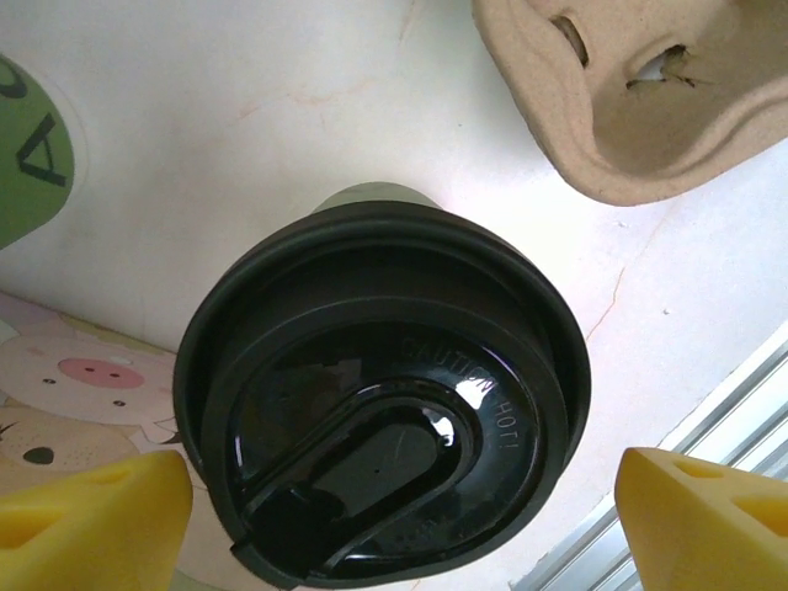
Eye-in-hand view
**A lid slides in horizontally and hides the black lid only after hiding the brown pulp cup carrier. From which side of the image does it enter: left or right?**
right

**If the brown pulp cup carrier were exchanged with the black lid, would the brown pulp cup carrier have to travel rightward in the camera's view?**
no

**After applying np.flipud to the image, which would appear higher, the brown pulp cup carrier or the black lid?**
the black lid

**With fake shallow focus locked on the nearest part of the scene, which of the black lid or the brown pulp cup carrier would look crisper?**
the black lid

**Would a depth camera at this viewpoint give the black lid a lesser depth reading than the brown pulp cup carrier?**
yes

